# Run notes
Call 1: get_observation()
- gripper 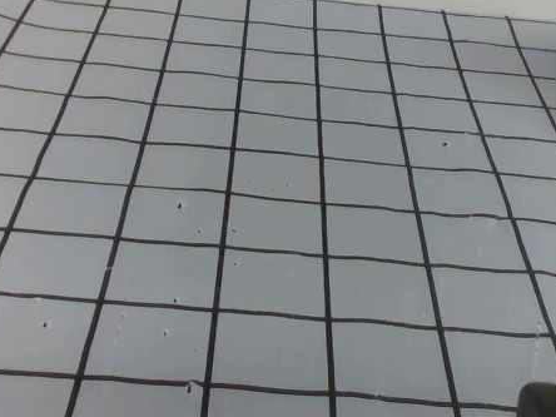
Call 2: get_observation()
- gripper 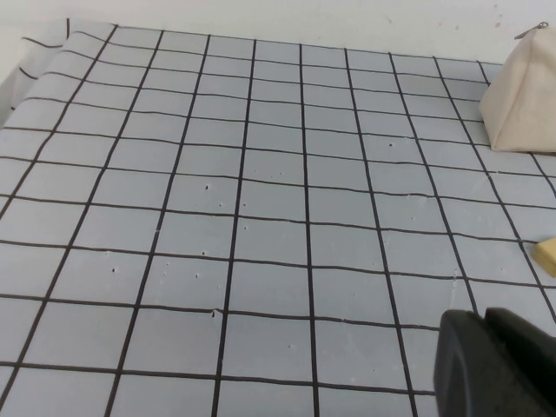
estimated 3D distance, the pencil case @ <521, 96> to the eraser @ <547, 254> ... 14 cm.
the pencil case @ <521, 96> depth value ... 42 cm.
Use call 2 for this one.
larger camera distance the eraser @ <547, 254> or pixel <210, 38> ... Pixel <210, 38>.
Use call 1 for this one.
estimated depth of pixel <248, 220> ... 37 cm.
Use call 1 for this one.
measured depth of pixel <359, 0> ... 59 cm.
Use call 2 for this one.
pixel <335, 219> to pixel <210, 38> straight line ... 30 cm.
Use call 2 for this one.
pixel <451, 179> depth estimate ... 41 cm.
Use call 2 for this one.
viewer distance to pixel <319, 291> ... 31 cm.
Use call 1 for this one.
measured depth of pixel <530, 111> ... 49 cm.
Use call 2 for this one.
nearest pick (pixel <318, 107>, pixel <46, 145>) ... Pixel <46, 145>.
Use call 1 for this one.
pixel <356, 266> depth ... 35 cm.
